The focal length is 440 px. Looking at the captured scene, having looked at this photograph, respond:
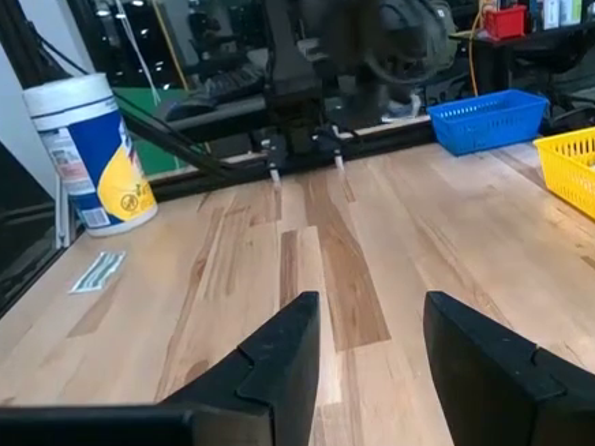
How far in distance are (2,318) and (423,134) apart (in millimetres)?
640

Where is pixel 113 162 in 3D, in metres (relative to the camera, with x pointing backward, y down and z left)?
(-0.632, -0.082, 0.249)

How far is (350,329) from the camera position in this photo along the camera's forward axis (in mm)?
353

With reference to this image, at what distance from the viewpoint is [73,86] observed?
1.930 ft

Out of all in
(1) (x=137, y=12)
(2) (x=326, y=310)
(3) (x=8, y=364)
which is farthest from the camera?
(1) (x=137, y=12)

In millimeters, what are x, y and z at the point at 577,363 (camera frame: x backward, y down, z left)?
(-266, 91, -181)

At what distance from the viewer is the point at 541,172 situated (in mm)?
534

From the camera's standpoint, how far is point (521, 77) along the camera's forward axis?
307.9 cm

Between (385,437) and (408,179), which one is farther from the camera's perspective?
(408,179)

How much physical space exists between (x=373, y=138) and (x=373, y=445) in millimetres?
588

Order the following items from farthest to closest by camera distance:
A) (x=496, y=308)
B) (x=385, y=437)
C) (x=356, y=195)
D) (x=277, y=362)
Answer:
(x=356, y=195), (x=496, y=308), (x=385, y=437), (x=277, y=362)

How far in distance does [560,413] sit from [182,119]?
109.7 cm

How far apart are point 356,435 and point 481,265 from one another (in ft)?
0.67

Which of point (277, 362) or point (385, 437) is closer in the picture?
point (277, 362)

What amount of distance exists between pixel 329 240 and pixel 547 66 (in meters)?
3.20

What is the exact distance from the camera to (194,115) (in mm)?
1090

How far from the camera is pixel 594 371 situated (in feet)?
0.84

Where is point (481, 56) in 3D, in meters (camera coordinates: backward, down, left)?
(-2.698, -1.048, -1.156)

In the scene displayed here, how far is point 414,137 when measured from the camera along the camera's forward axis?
738 millimetres

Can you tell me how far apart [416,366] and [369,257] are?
6.41 inches

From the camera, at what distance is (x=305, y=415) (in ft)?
0.27

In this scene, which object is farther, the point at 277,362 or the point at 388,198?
the point at 388,198

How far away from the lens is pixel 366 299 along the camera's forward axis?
1.260 feet
